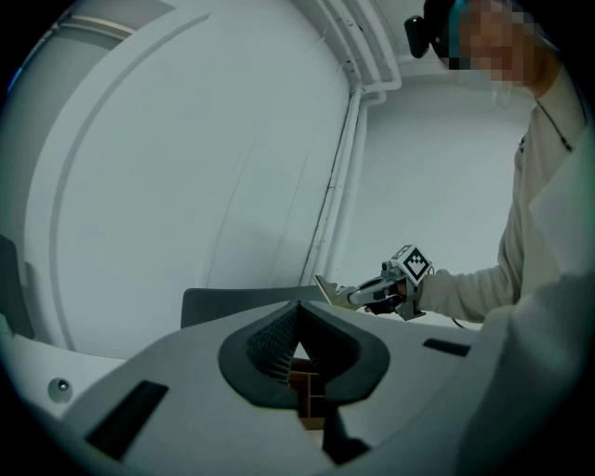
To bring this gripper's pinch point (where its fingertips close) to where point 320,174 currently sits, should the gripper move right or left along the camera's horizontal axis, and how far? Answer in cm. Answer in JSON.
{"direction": "right", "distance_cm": 11.5}

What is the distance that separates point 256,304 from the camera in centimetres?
40.7

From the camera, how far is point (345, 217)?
2.966ft

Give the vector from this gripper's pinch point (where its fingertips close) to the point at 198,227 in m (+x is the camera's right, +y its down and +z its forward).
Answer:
(-0.294, -0.080, 0.243)

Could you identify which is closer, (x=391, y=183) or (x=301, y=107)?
(x=301, y=107)

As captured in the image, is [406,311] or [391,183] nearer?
[406,311]

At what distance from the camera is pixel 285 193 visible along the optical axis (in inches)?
23.03

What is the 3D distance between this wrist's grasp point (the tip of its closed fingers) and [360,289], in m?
0.23

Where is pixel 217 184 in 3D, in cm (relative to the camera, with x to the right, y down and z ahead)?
(-24.0, -15.4, 36.9)

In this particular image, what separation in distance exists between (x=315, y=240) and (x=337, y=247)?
19.8 centimetres

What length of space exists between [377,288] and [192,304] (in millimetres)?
416

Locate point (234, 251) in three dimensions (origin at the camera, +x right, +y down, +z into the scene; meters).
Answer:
(-0.218, 0.052, 0.457)

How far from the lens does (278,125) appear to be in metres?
0.48

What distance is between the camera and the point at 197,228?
0.35 metres

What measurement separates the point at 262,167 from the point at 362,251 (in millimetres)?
902

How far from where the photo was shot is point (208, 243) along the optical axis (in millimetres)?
384

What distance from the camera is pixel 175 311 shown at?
1.047 feet

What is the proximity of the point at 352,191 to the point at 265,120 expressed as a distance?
0.72 meters

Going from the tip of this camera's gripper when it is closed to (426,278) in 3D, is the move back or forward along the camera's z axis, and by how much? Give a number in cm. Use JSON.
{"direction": "forward", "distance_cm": 13.2}

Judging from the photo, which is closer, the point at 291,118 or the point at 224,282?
the point at 224,282

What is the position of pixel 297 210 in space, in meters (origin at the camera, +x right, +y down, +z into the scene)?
(-0.002, -0.124, 0.664)

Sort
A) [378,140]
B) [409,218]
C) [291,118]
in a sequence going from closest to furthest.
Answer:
[291,118] < [409,218] < [378,140]

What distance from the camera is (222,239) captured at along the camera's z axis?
41.7 cm

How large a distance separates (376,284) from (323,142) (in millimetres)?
790

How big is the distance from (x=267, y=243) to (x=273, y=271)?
0.14 metres

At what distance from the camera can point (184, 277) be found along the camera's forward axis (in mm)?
338

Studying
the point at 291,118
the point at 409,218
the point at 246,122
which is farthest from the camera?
the point at 409,218
